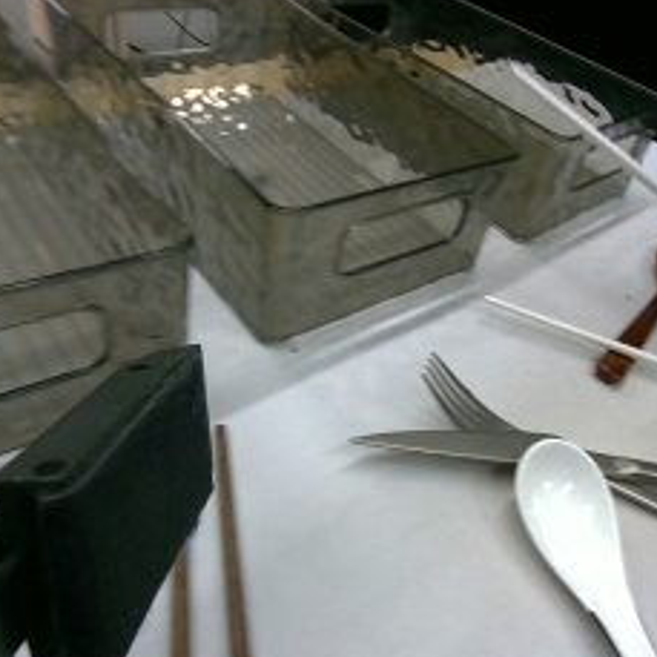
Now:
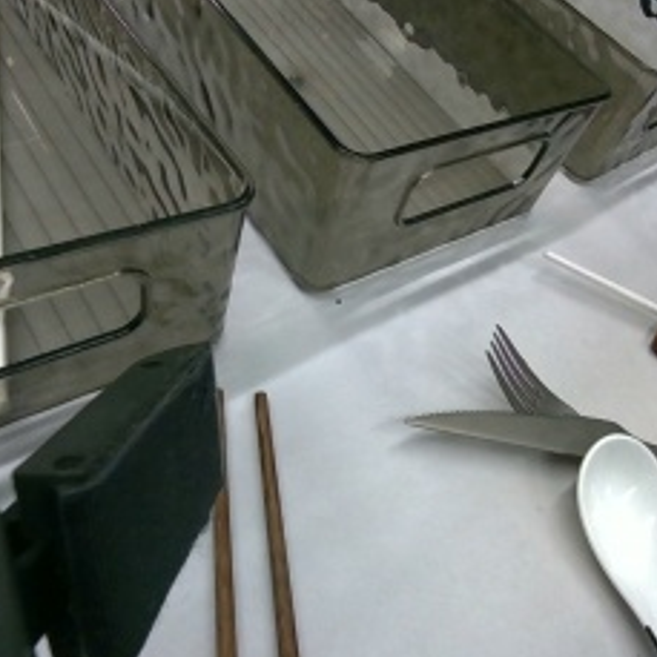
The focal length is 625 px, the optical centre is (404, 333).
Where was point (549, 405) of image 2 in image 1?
[492, 425]
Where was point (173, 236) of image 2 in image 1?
[128, 278]
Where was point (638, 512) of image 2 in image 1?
[578, 510]
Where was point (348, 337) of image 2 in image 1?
[303, 378]
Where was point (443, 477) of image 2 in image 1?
[392, 492]
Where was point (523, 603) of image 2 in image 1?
[471, 600]
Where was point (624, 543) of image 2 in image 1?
[566, 538]
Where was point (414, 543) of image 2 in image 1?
[364, 549]
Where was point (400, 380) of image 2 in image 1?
[351, 411]
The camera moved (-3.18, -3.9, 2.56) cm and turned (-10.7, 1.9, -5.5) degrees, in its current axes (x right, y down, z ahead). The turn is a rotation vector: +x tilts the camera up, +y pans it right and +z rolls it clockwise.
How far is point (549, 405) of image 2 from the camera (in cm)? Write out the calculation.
Match in image 1: (492, 425)
Lens distortion: small
Without the rotation = (492, 425) rotated by (10.7, -1.9, 5.5) degrees = (467, 315)
Disparity in y = 315 − 405 = -90 px
Pixels from centre = 315 − 333 = -18 px
Depth = (focal length × move down − pixels from centre × move ahead) / disparity = (625 × (-3.9) − (-18) × 2.56) / (-90) = (-2437.5 − (-46.08)) / (-90) = -2391.42 / (-90) = 26.6 cm
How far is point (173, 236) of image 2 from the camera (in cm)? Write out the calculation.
Match in image 1: (128, 278)
Lens distortion: small
Without the rotation = (128, 278) rotated by (10.7, -1.9, 5.5) degrees = (104, 126)
Disparity in y = 126 − 236 = -110 px
Pixels from centre = 126 − 333 = -207 px
Depth = (focal length × move down − pixels from centre × move ahead) / disparity = (625 × (-3.9) − (-207) × 2.56) / (-110) = (-2437.5 − (-529.92)) / (-110) = -1907.58 / (-110) = 17.3 cm
